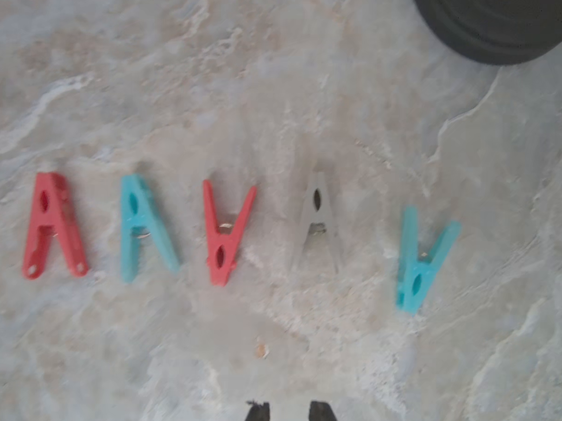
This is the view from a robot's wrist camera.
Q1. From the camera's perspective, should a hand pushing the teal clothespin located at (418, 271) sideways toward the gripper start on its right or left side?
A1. right

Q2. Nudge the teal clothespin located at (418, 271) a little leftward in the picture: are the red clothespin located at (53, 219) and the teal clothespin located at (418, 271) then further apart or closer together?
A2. closer together

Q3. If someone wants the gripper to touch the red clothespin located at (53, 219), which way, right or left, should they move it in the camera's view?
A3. left

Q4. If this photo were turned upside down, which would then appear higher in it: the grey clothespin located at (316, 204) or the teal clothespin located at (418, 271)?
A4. the teal clothespin

